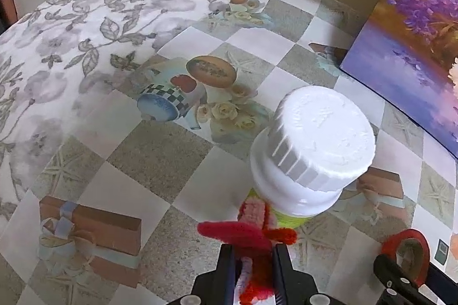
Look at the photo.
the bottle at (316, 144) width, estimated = 4.3 centimeters
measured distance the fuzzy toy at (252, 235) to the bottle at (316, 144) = 4.8 centimeters
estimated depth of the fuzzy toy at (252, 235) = 11.6 centimeters
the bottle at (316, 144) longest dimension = 6.8 centimeters
